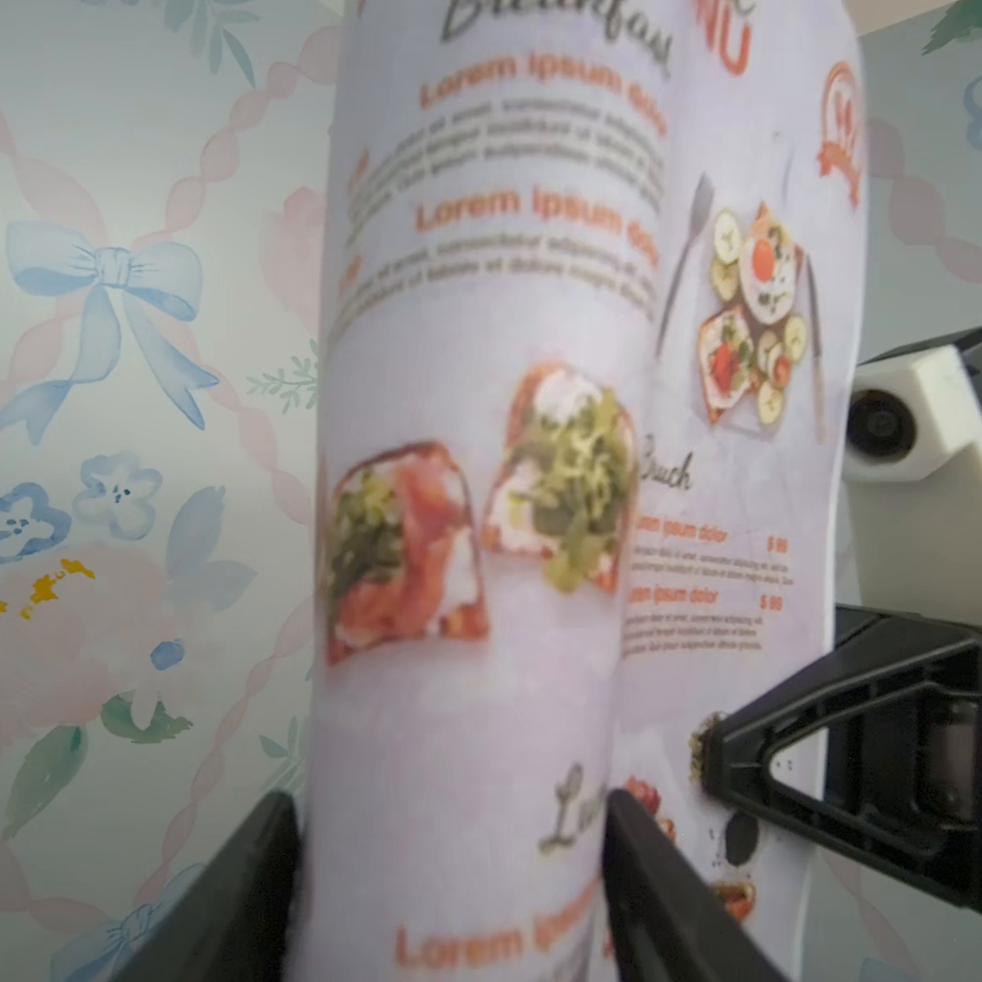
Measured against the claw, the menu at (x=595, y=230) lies right.
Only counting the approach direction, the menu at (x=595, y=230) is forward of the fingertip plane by 1.7 cm.
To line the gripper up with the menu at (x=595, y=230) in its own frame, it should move 1.9 cm right and 8.5 cm up.
